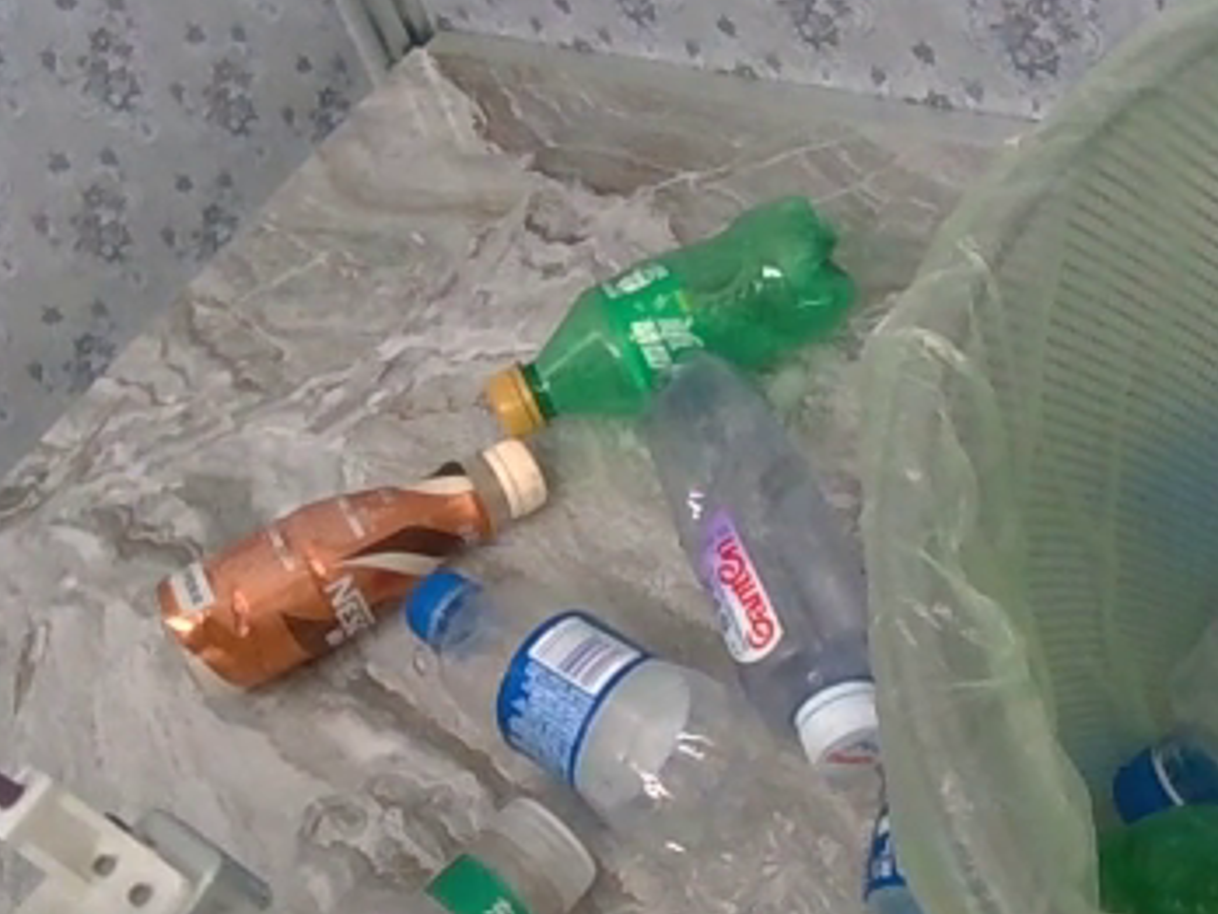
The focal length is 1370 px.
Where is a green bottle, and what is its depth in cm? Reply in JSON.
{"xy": [698, 309], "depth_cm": 56.6}
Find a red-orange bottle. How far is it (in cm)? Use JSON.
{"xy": [334, 583], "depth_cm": 54.4}
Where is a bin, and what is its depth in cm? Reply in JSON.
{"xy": [1065, 471], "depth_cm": 26.3}
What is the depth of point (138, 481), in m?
0.693
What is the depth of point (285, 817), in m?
0.542
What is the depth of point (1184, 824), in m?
0.322
